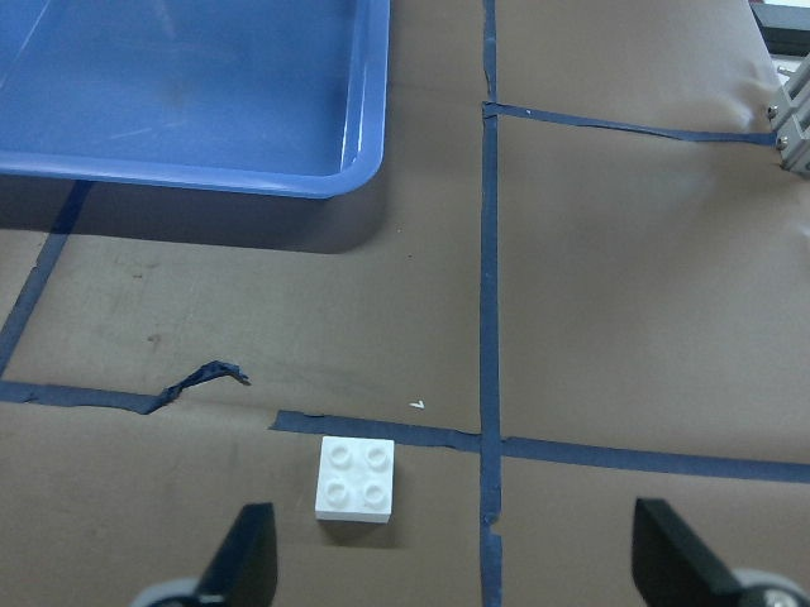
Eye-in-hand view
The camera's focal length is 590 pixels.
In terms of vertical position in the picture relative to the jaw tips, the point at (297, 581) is further down.
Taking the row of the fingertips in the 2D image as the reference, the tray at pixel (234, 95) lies above it.
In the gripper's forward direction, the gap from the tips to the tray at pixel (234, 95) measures 24.8 centimeters.
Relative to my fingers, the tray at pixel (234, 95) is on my left.
